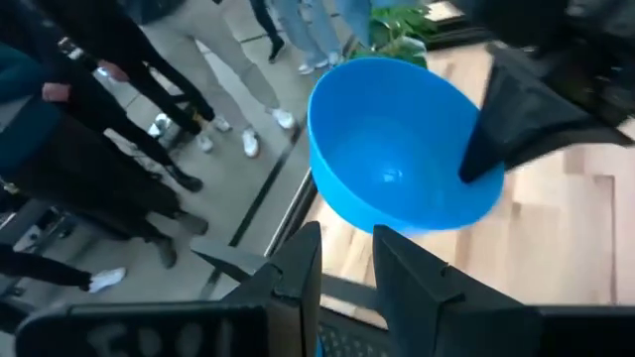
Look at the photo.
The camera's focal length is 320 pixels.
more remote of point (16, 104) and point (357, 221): Point (16, 104).
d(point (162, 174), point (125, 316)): 2.8 m.
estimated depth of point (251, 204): 2.0 m.
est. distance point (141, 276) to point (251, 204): 0.9 m.
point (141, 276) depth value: 2.0 m.
